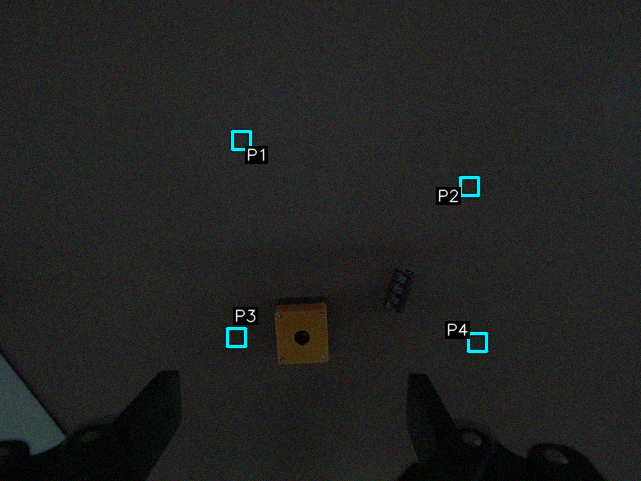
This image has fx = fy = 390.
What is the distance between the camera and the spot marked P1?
About 552 mm
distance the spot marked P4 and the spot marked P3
About 382 mm
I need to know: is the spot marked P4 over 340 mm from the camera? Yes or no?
Yes
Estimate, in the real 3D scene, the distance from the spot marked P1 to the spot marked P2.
About 339 mm
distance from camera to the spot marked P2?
About 574 mm
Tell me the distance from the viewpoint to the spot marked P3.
About 605 mm
